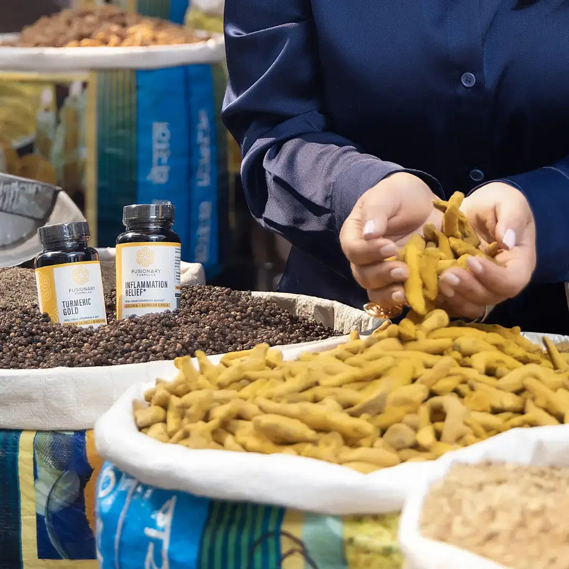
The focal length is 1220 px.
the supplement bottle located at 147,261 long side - 0.111 m
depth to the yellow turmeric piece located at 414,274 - 0.965 m
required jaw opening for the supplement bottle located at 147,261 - 0.064 m
